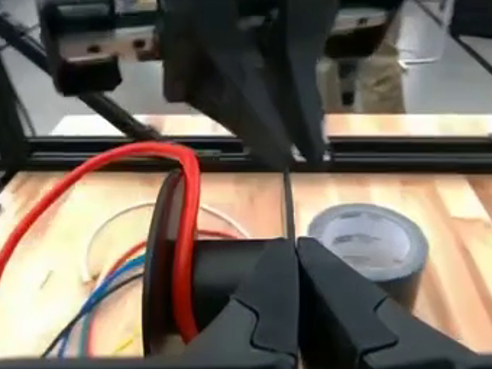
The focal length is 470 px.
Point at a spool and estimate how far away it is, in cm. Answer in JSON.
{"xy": [369, 235], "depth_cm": 45.6}
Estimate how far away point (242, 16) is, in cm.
22.7
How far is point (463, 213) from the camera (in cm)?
56.3
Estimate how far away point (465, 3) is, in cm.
363.0
